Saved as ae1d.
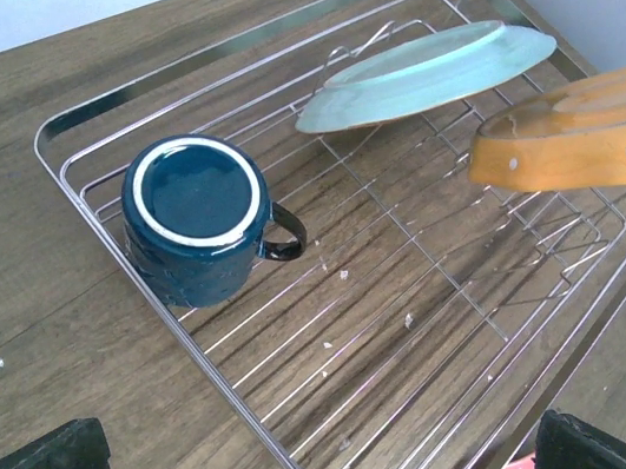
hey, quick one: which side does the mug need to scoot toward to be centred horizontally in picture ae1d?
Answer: right
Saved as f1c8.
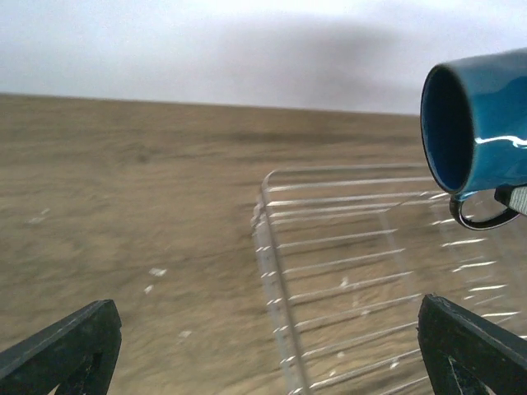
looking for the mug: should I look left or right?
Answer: right
